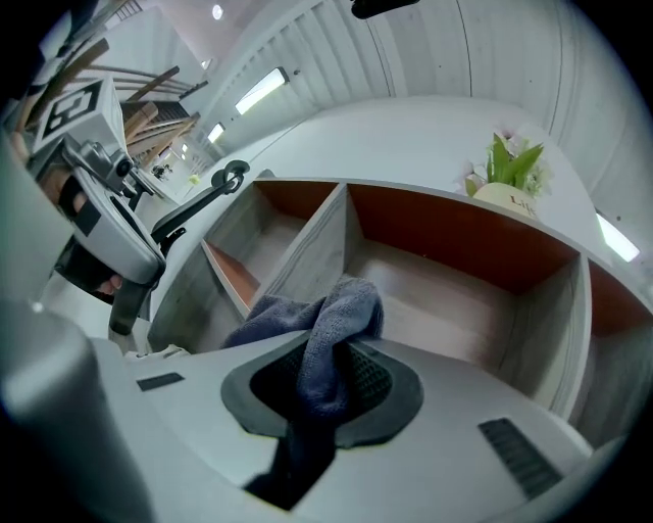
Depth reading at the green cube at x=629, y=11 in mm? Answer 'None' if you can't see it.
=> None
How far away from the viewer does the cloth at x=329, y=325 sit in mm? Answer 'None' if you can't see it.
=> 87 mm
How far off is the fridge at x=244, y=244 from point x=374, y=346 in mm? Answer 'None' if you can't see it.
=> None
